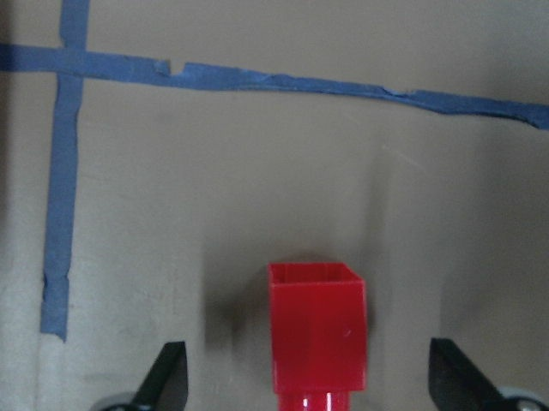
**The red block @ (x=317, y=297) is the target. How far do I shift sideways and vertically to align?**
0.2cm right, 3.2cm up.

